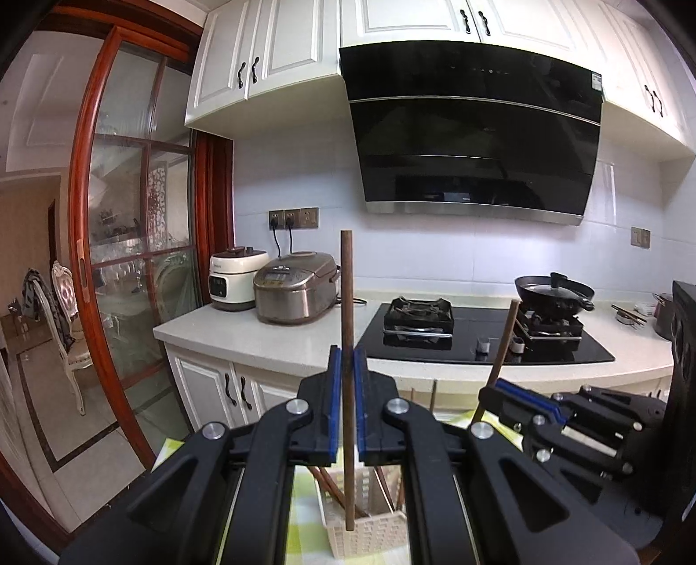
Of the two, the wok at (552, 293) and the surface at (240, 165), the farther is the surface at (240, 165).
Judging by eye, the kitchen counter at (261, 341) is 77.0 centimetres from the camera.
Seen from the camera, the range hood at (472, 143) lies at a depth of 73.4 centimetres.
